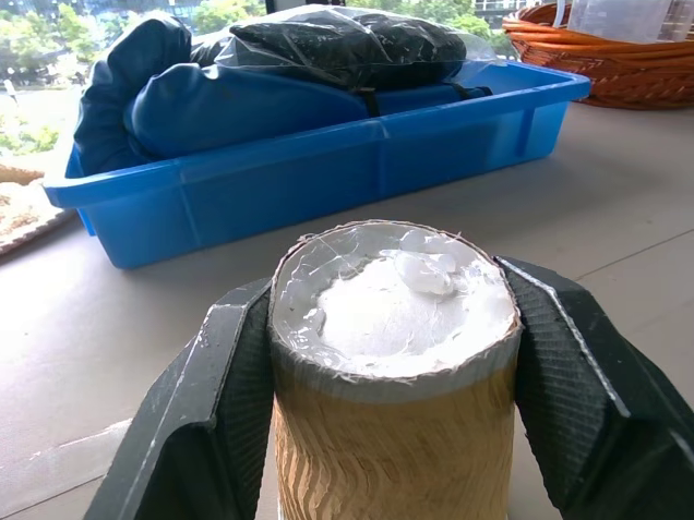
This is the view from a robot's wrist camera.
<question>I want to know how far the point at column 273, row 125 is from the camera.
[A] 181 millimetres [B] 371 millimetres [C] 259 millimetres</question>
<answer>[C] 259 millimetres</answer>
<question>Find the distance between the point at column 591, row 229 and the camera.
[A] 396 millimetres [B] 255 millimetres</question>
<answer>[B] 255 millimetres</answer>
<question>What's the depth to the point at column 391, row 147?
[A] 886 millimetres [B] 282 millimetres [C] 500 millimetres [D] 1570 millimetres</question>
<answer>[B] 282 millimetres</answer>
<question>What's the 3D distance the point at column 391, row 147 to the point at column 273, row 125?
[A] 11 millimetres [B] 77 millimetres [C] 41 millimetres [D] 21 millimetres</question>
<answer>[B] 77 millimetres</answer>
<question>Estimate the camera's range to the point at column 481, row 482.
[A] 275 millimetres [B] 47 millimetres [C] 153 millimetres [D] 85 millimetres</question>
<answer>[D] 85 millimetres</answer>
